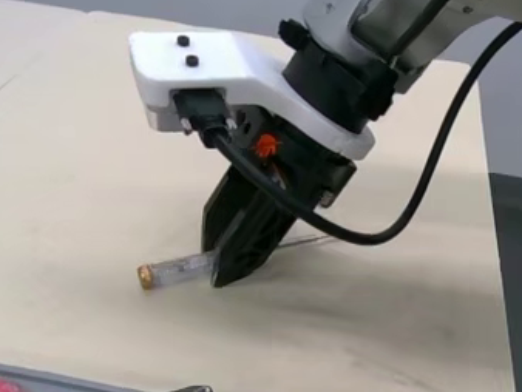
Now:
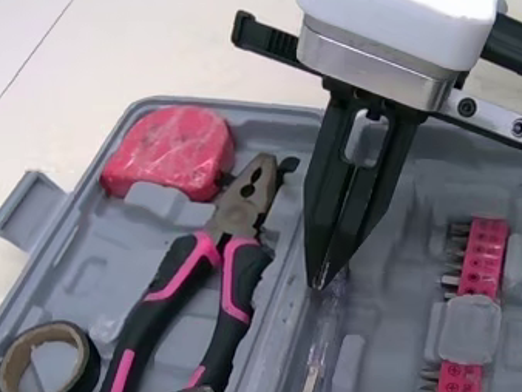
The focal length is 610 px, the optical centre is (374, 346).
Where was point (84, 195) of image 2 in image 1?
out of view
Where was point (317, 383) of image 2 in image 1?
out of view
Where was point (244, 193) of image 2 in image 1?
out of view
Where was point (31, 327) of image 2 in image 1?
out of view
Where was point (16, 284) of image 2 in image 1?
out of view
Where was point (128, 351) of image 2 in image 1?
out of view
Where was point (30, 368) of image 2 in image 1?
out of view
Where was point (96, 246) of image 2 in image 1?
out of view
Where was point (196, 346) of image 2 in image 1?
out of view
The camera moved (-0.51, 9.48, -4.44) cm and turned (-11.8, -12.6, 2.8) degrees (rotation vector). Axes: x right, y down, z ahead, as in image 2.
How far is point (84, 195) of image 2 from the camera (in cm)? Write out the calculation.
Match in image 1: out of view, so can't triangulate
Depth ≈ 30.4 cm
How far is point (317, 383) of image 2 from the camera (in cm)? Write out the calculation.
Match in image 1: out of view, so can't triangulate
Depth ≈ 24.8 cm
